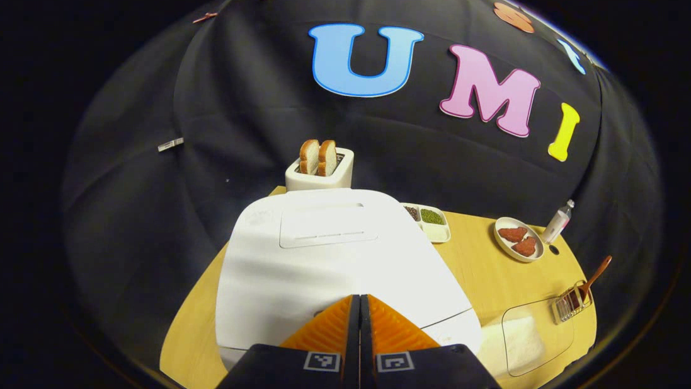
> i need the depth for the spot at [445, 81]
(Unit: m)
About 0.431 m.
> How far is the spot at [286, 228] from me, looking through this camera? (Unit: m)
About 0.226 m from the camera.
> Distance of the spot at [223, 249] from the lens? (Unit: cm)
40.3 cm.
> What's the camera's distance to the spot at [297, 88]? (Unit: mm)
491 mm.
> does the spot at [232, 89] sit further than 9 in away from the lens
yes
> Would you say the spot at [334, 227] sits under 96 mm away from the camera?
no
